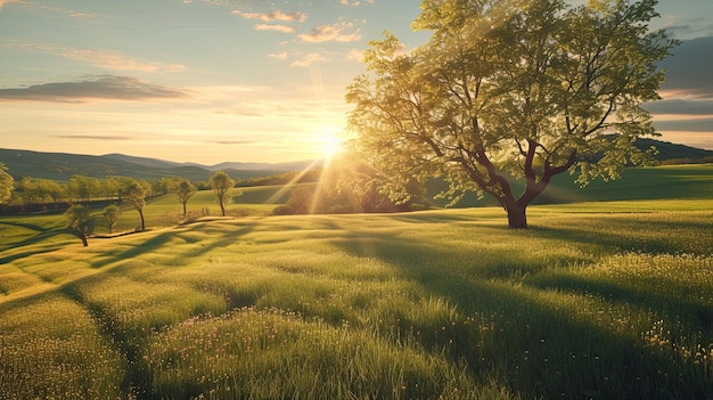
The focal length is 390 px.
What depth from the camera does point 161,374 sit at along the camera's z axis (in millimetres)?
5633

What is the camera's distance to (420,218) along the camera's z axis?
5031 cm

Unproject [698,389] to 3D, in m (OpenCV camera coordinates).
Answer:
(4.05, 2.24, 4.56)

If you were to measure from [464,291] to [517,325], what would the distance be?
3.17 metres

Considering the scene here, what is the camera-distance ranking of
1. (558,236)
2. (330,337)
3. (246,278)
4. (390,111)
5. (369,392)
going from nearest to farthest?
1. (369,392)
2. (330,337)
3. (246,278)
4. (558,236)
5. (390,111)

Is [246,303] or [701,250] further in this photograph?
[701,250]

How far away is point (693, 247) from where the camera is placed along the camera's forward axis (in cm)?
1575

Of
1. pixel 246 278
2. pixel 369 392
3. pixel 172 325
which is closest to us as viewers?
pixel 369 392

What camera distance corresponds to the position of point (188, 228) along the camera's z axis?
51.7 m

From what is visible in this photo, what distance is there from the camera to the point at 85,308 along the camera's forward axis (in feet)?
41.0

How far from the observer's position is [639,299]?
8.09 m

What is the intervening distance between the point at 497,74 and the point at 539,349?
23.0 m

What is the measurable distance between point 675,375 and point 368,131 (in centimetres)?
2342

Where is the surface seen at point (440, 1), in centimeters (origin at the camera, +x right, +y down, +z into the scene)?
(539, -1276, 2478)

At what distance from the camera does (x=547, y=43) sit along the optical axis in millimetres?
24766

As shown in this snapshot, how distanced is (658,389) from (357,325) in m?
4.94

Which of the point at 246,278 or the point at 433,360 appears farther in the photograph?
the point at 246,278

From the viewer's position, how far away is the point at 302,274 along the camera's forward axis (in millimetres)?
15039

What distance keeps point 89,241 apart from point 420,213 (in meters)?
60.7

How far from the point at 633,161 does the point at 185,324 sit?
27289 mm

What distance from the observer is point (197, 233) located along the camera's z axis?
148 feet

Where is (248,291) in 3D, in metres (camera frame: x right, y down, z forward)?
(-3.54, 2.99, 12.65)

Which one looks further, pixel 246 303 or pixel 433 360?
pixel 246 303
